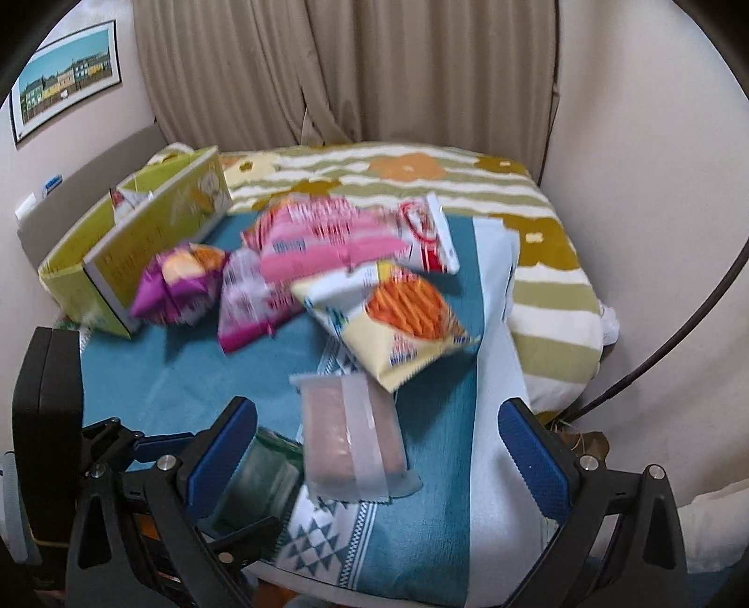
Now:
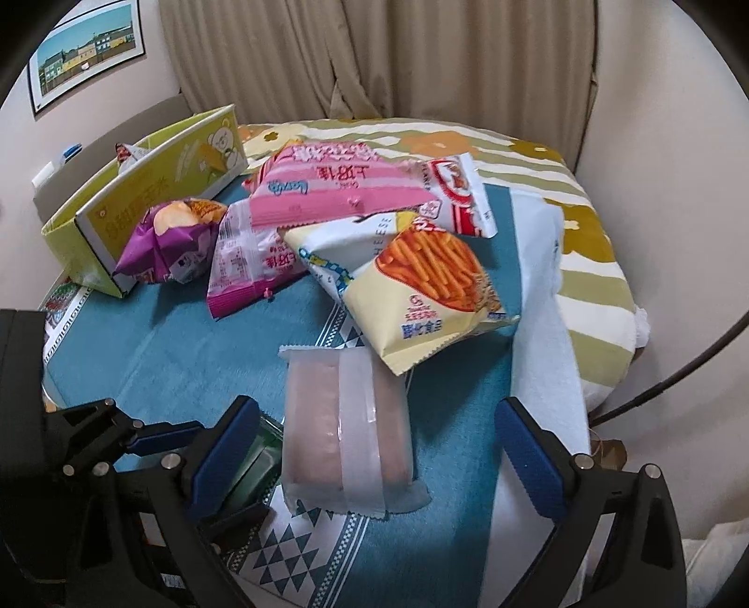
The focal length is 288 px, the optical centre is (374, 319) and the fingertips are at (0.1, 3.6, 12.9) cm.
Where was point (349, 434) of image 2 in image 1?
[356, 439]
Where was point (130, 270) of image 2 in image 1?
[143, 315]
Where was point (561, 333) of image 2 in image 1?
[511, 349]
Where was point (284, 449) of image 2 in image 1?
[305, 457]
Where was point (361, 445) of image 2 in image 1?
[366, 447]
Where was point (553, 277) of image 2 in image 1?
[506, 303]
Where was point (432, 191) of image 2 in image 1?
[404, 238]
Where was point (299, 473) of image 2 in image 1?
[318, 474]
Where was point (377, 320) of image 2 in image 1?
[371, 353]
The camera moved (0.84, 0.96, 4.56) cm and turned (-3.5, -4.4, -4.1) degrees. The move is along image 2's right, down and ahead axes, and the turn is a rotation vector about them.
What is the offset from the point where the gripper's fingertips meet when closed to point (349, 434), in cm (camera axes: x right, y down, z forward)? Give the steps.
Match in image 1: (356, 439)
Lens distortion: too large to triangulate
Depth ≈ 12.7 cm
Right of the camera ≈ -1.2 cm
Down from the camera ≈ 5.4 cm
Offset = (right, down, depth) − fingertips = (-1.2, 5.4, 12.7) − (0.1, 3.6, 12.9) = (-1.3, 1.8, -0.2) cm
Would closing now pinch that exact spot? maybe
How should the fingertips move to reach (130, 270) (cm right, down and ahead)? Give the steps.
Match in image 1: (143, 315)
Lens distortion: too large to triangulate
Depth ≈ 17.6 cm
Right of the camera ≈ -20.8 cm
Down from the camera ≈ -4.2 cm
Offset = (right, down, depth) − fingertips = (-20.8, -4.2, 17.6) − (0.1, 3.6, 12.9) = (-20.9, -7.8, 4.7) cm
Would closing now pinch that exact spot? no
